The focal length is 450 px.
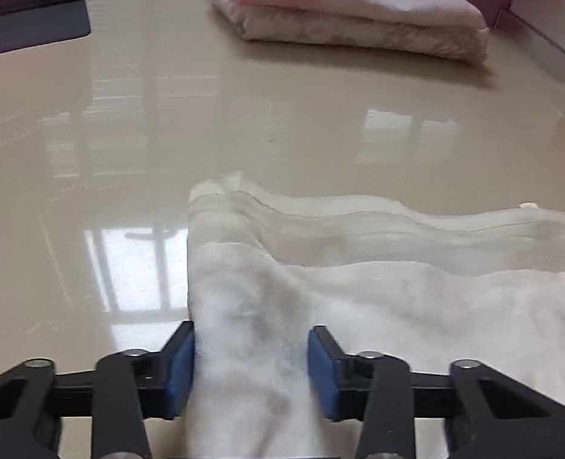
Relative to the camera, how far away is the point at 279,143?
0.871ft

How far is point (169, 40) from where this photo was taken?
356 mm

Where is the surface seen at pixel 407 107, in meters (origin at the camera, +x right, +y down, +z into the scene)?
(0.097, -0.093, 0.326)

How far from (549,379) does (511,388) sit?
10.2cm

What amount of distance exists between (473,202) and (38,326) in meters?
0.242

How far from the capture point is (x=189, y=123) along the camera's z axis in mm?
269

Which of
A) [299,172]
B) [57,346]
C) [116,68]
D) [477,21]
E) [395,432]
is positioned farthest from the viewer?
[477,21]

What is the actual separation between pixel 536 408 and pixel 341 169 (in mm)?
198

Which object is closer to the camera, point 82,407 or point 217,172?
point 82,407

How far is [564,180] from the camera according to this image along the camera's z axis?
0.297 meters

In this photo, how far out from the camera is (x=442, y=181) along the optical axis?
26.4cm

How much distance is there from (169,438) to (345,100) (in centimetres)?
26.0

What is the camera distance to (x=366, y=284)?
7.01 inches

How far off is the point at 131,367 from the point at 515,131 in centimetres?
35.3

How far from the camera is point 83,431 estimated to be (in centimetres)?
13.1

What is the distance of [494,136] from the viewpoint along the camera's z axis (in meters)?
0.321

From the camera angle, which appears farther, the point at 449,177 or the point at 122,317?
the point at 449,177

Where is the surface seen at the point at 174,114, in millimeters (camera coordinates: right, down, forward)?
(-68, -74, 274)

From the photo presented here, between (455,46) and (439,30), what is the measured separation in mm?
28

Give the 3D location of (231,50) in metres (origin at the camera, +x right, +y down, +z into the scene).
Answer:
(-0.042, -0.151, 0.354)

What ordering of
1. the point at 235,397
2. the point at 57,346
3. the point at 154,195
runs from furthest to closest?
1. the point at 154,195
2. the point at 57,346
3. the point at 235,397

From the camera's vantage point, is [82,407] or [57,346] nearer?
[82,407]

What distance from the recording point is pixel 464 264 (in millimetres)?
206
